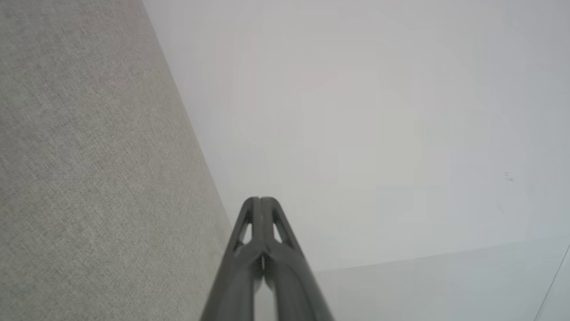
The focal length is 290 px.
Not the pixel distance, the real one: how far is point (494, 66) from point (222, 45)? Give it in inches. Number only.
18.9
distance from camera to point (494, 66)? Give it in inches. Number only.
20.5
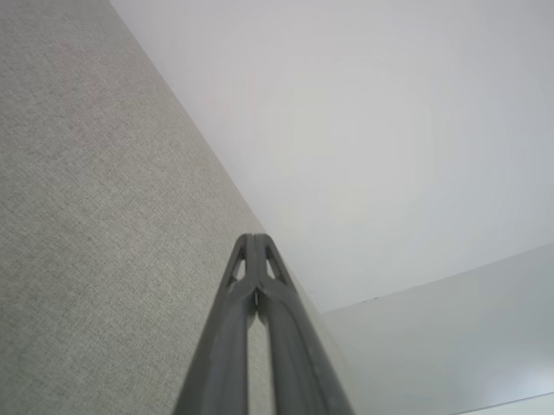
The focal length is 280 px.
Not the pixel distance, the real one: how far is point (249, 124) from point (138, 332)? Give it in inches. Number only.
18.3
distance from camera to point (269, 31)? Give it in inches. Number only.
18.8
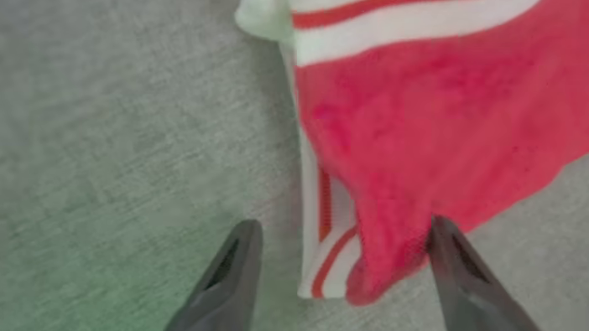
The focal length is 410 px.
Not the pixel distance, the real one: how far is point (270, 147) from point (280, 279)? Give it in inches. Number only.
1.6
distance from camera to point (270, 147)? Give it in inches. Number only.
5.3
